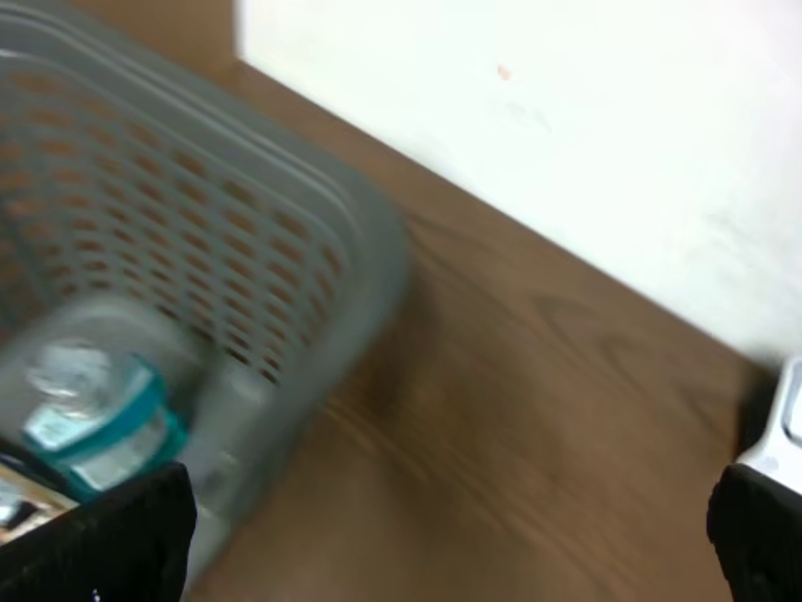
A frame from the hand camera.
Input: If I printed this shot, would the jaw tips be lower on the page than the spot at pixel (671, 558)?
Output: No.
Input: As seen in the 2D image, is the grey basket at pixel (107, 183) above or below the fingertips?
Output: The grey basket at pixel (107, 183) appears above the fingertips in the 2D image.
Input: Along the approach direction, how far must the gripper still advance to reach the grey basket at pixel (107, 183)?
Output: Around 29.2 cm to go.
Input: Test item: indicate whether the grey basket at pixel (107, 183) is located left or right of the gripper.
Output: Left, as far as I can tell.
